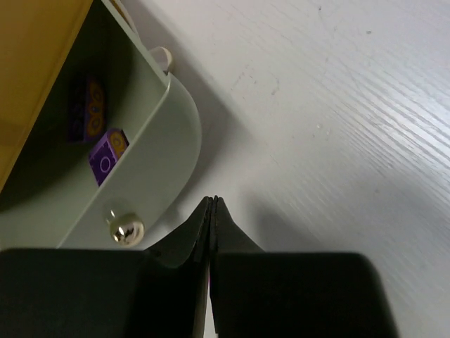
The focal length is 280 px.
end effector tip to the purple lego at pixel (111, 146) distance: 13.1 centimeters
